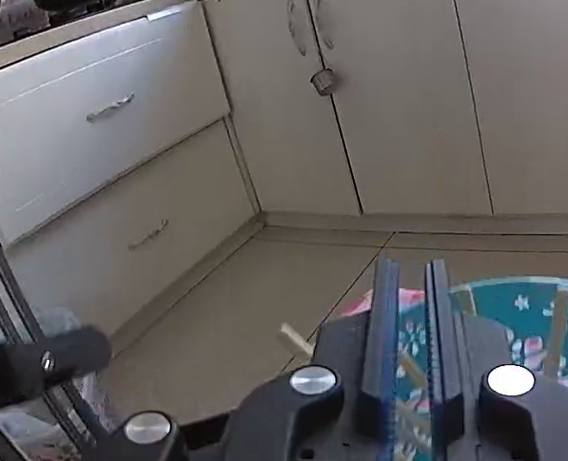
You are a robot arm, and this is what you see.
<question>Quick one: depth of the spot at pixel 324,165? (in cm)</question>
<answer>142.2 centimeters</answer>
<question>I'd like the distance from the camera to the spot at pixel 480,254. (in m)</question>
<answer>1.199 meters</answer>
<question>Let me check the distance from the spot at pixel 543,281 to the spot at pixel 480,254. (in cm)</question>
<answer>106.8 centimeters</answer>
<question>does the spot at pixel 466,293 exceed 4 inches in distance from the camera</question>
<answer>yes</answer>
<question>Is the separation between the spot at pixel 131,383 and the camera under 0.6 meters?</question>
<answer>no</answer>
